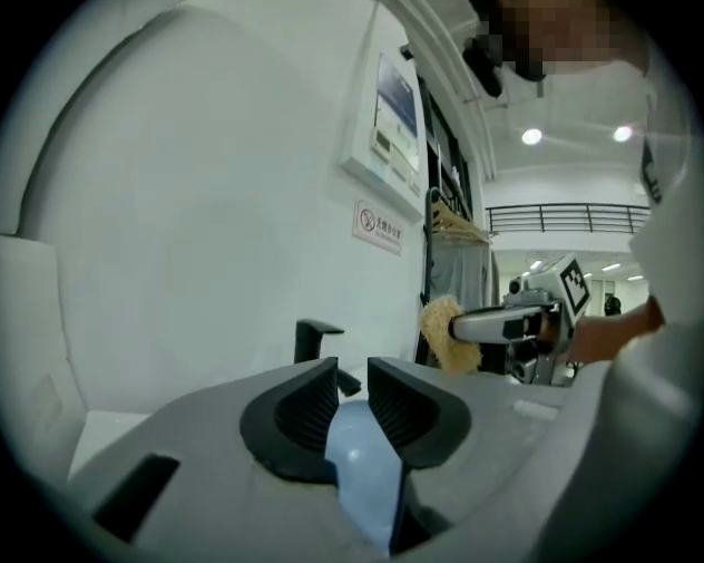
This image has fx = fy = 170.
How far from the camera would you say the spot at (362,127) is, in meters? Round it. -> Its depth is about 0.38 meters.
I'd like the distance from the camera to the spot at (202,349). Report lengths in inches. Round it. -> Around 8 inches.
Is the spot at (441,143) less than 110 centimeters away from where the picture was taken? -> no
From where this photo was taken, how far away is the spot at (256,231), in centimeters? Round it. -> Somewhere near 27 centimeters.
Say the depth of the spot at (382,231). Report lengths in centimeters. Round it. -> 53 centimeters or so.
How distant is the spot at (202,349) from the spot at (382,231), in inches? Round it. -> Around 21 inches, point to point.
